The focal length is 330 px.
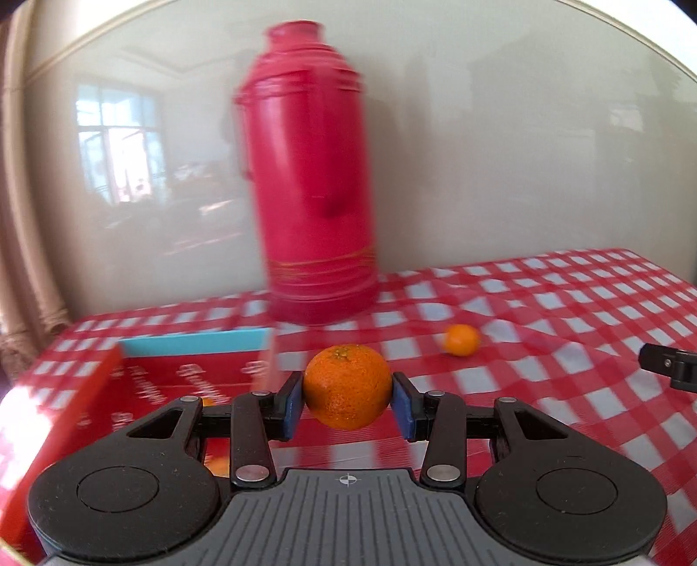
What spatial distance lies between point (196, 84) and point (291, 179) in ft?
0.921

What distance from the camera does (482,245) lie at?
20.60 inches

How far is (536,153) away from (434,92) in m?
0.211

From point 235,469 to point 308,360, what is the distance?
262mm

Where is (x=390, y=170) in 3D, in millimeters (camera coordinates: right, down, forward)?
(63, -197, 466)

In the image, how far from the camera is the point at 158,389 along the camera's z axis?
28.3 centimetres

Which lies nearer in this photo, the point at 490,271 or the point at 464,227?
the point at 490,271

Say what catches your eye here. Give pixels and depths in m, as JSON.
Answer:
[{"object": "open red box", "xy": [144, 383], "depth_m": 0.284}, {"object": "counter", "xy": [544, 348], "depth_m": 0.287}, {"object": "red thermos", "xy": [312, 173], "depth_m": 0.308}]

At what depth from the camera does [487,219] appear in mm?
505

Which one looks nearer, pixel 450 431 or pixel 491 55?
pixel 450 431

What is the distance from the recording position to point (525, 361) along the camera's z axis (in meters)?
0.274

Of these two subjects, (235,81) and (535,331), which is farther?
(235,81)

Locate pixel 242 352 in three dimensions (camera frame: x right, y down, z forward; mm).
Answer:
(-93, 46, 275)

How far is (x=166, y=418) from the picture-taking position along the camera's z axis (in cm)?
8.2

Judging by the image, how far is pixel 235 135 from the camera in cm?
42.3

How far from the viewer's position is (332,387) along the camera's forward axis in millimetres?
121

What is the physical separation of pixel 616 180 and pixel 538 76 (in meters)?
0.281

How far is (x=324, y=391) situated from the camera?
0.400ft
